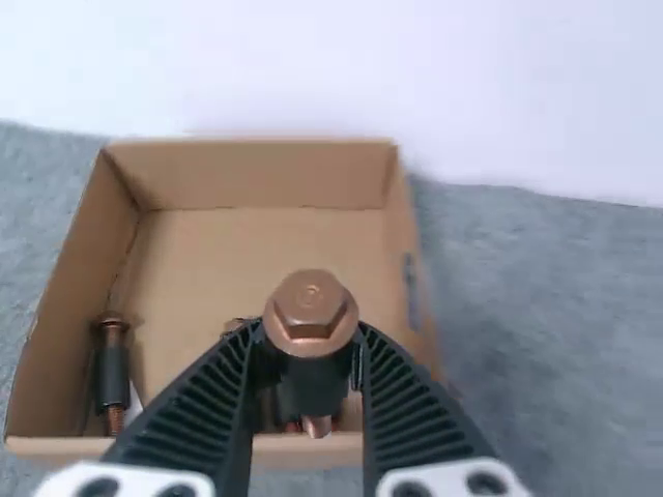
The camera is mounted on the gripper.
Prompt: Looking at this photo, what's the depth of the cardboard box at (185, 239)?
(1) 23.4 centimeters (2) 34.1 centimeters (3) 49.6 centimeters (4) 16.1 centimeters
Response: (2)

